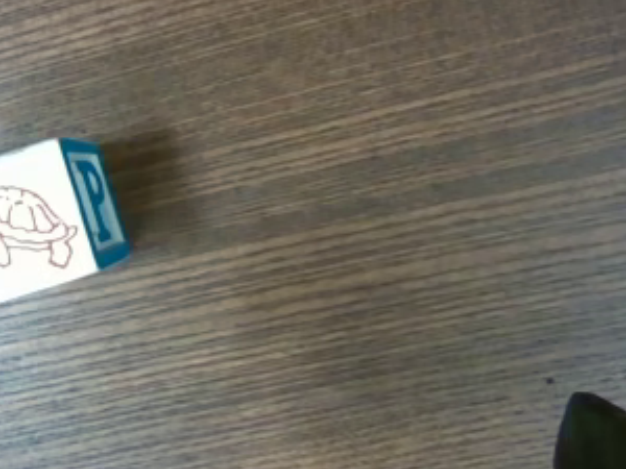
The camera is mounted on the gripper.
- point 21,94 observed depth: 16.3 cm
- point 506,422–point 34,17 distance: 15.4 cm
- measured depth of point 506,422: 17.3 cm
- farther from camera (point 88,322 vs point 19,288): point 88,322
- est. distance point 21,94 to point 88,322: 6.0 cm
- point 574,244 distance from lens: 17.0 cm
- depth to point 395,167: 16.7 cm
